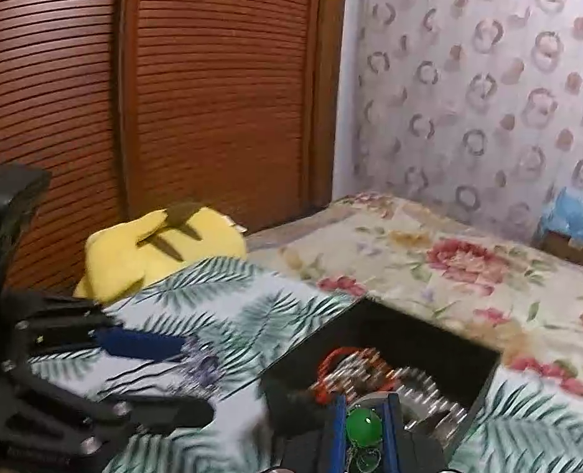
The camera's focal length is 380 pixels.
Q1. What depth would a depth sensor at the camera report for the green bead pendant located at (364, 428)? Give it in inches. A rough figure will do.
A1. 4

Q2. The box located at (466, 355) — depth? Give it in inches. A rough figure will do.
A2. 10

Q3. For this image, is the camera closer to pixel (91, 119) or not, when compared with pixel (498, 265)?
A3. Yes

